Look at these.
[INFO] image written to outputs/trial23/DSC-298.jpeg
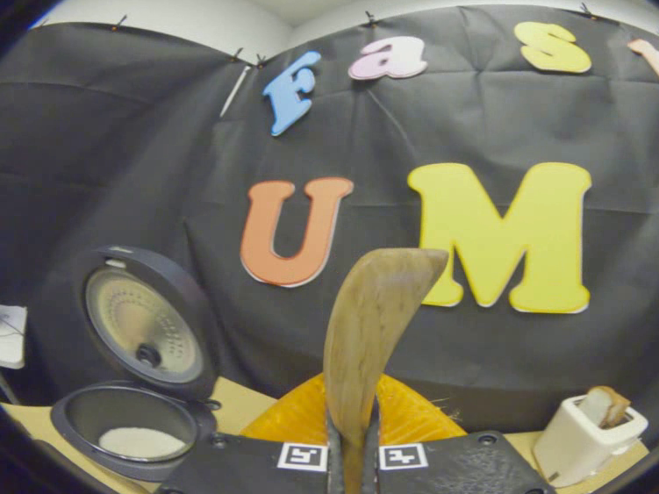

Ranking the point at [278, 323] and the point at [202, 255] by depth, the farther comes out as the point at [202, 255].
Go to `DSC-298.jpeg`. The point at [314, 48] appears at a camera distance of 89 centimeters.
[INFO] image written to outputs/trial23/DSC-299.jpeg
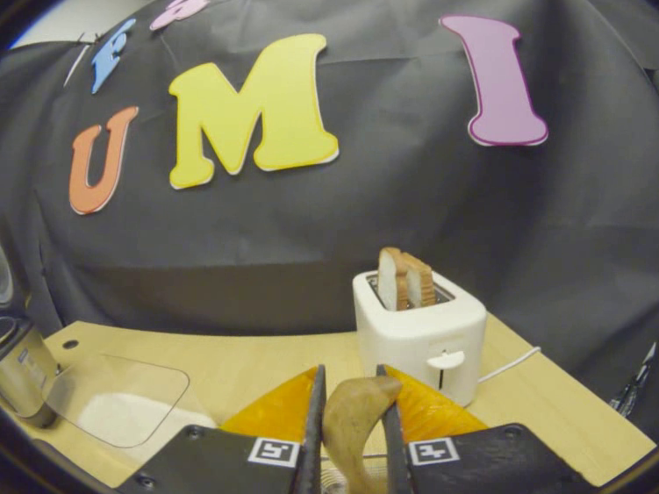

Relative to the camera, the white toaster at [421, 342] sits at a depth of 23 centimeters.
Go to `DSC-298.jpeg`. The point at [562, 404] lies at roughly 31 centimeters from the camera.
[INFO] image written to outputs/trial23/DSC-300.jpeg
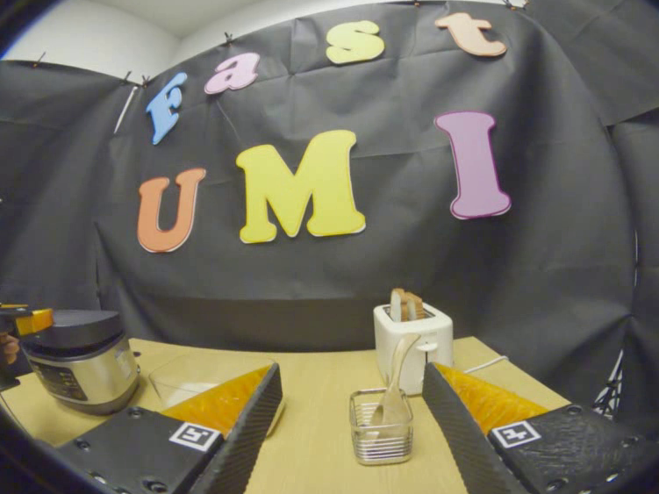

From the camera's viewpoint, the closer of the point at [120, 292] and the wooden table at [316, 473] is the wooden table at [316, 473].
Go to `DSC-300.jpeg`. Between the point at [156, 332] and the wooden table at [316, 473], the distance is 89 centimeters.
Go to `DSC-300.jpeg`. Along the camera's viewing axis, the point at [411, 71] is 69 centimeters out.
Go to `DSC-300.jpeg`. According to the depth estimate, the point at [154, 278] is 86 centimeters from the camera.
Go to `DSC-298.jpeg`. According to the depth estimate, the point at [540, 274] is 39 centimeters from the camera.
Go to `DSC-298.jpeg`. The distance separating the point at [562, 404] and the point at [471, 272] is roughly 35 centimeters.
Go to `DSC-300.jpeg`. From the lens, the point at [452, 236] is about 63 centimeters away.
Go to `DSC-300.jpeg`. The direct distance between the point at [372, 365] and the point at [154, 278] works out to 77 centimeters.
